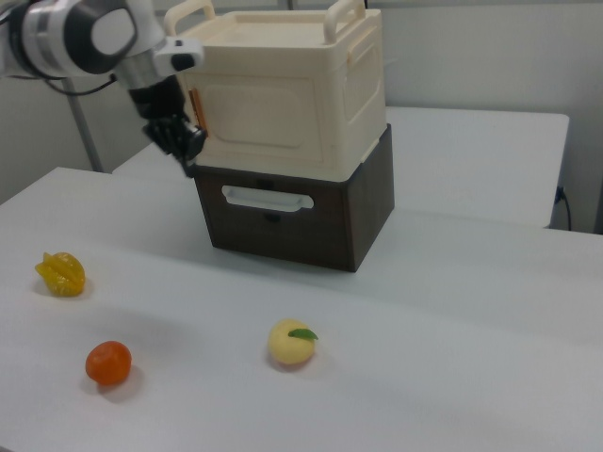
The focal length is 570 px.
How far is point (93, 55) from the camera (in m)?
0.70
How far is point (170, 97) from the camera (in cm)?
84.5
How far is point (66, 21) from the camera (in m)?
0.68
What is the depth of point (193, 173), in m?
0.95
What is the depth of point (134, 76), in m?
0.81
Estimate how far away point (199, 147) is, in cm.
91.3
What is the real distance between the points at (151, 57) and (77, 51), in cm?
12.5
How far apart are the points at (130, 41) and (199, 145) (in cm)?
20.2
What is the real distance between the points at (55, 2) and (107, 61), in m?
0.09
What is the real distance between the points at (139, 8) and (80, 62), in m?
0.12
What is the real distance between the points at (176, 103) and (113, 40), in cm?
15.5
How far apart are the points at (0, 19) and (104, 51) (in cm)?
14.7
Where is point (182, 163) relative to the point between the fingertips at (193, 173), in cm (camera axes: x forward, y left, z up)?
-2.3, 1.4, 1.5
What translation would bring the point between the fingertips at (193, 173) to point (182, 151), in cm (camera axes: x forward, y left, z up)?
-5.0, 0.9, 3.1
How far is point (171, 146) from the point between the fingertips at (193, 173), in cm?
6.5
